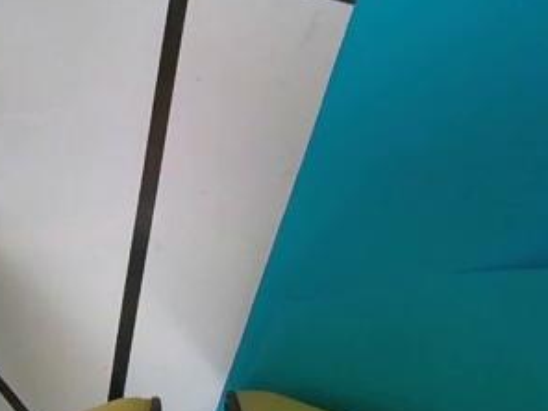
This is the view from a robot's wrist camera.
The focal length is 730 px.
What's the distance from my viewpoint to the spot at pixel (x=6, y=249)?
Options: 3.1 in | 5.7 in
5.7 in
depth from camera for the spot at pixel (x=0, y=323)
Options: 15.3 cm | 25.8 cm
15.3 cm
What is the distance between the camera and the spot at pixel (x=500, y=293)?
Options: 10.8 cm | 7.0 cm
7.0 cm
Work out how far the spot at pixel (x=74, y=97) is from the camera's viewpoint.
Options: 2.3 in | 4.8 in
4.8 in
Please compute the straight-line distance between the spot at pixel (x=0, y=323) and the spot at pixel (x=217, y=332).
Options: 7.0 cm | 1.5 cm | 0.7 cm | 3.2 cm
7.0 cm
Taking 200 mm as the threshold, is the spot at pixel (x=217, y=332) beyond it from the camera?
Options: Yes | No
No
